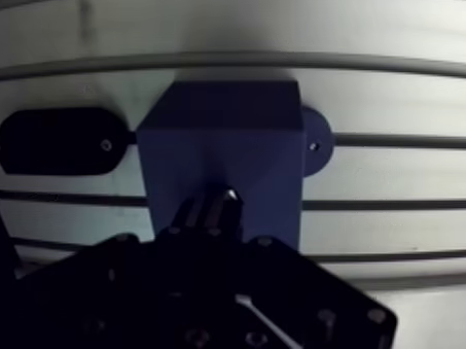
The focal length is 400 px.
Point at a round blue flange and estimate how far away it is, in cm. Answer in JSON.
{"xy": [316, 126], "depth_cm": 23.0}
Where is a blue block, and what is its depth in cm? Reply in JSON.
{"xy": [220, 133], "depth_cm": 16.7}
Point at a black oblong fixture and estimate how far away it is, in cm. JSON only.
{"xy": [57, 141], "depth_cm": 22.9}
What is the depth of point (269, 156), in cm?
17.1
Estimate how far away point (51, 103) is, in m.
0.229
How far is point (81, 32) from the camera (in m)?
0.207
